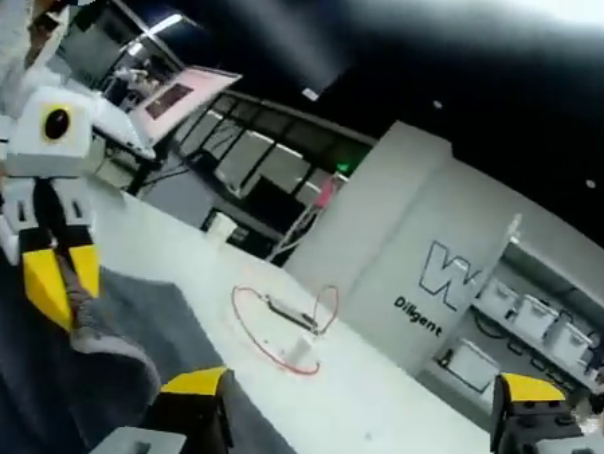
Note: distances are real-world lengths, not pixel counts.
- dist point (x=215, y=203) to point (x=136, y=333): 212.7 centimetres
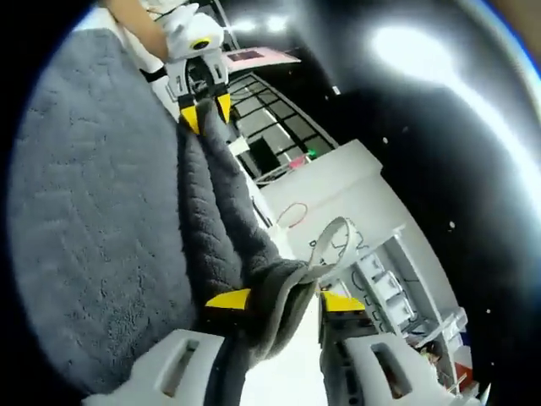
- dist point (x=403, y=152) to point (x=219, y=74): 264.7 centimetres
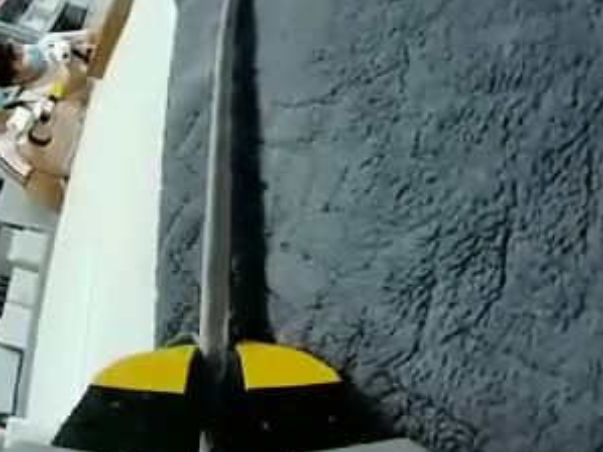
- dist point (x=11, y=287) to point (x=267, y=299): 245.2 centimetres
